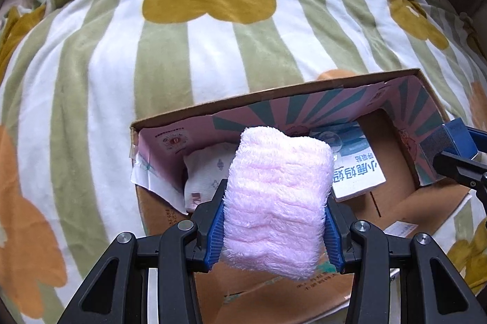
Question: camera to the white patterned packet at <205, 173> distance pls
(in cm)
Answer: 18 cm.

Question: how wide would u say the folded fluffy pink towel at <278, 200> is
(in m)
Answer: 0.05 m.

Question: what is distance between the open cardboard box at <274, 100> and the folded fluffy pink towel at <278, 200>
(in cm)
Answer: 10 cm.

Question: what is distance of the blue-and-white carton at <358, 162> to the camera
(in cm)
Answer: 22 cm.

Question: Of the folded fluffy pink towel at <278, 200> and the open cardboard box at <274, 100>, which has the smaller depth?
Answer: The folded fluffy pink towel.

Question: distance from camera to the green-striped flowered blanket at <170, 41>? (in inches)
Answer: 10 in.

